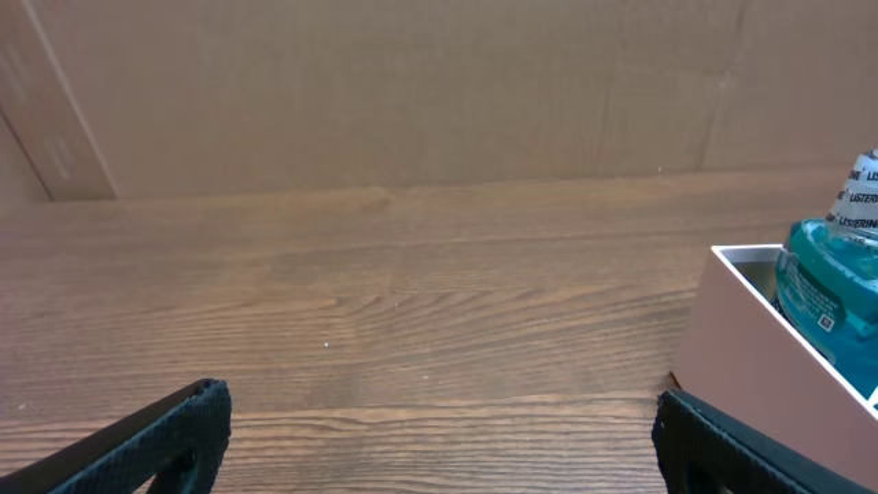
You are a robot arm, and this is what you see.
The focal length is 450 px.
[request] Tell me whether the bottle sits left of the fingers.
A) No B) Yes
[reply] A
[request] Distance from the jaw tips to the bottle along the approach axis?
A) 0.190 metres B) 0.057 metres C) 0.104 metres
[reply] C
